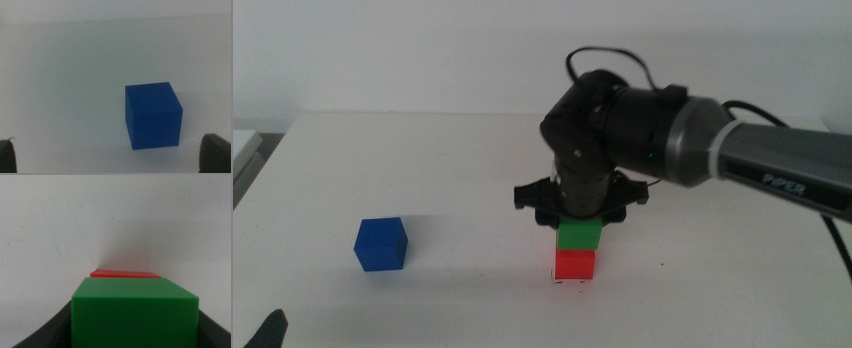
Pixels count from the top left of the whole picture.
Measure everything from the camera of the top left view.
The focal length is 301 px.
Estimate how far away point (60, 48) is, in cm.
52.3
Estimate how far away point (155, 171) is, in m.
0.296
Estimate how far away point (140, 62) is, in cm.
46.9
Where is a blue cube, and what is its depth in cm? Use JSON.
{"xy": [153, 115], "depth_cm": 29.0}
